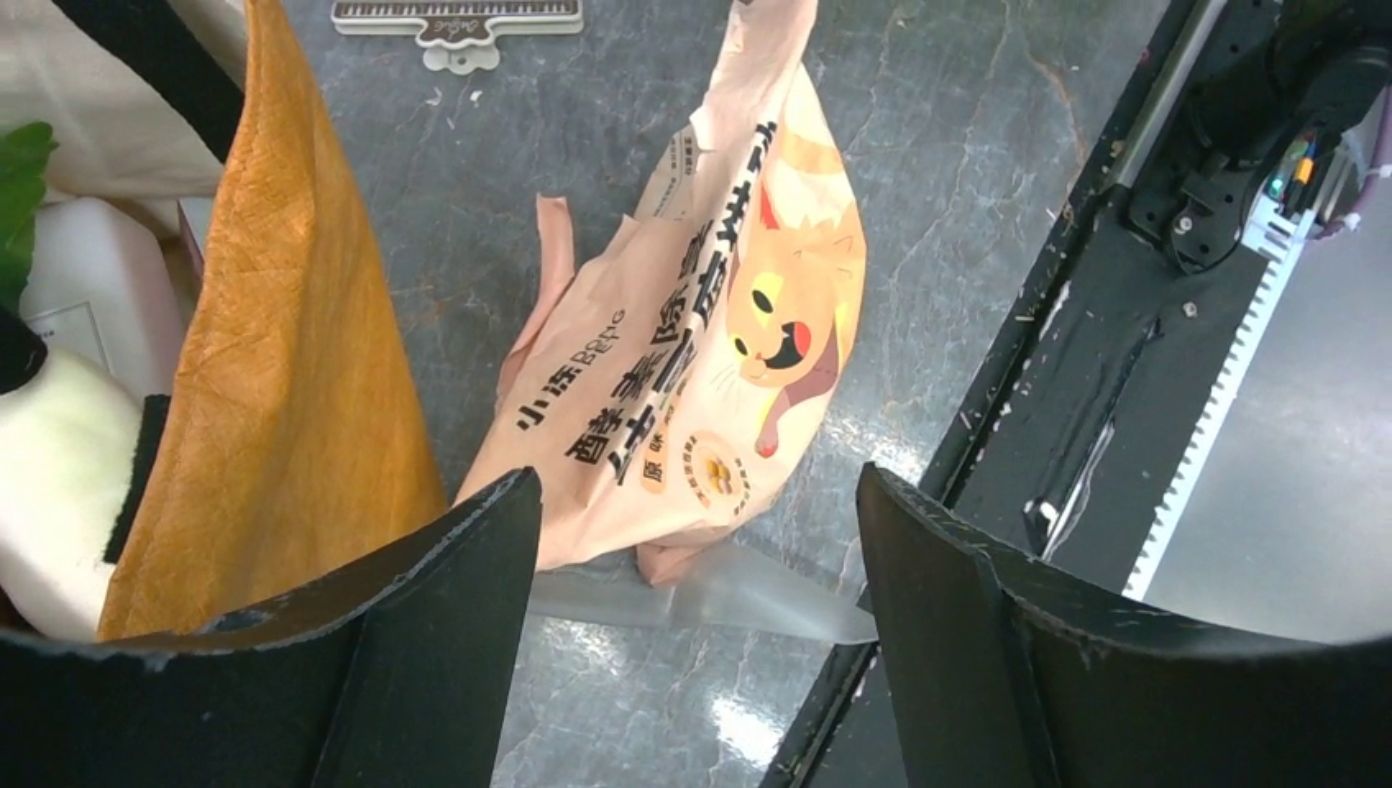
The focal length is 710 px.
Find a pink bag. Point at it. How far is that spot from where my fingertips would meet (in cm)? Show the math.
Where the fingertips would meet: at (699, 484), depth ≈ 14.9 cm
Pink bag: at (673, 365), depth ≈ 24.9 cm
Ahead = object depth − fingertip depth = 24.9 − 14.9 = 10.0 cm
Right of the fingertips ≈ -1.0 cm
Down from the fingertips ≈ -2.9 cm
Distance = √(ahead² + right² + down²) = √(10.0² + (-1.0)² + (-2.9)²) = 10.5 cm
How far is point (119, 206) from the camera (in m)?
0.32
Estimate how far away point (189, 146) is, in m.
0.28
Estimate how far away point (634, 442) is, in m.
0.24
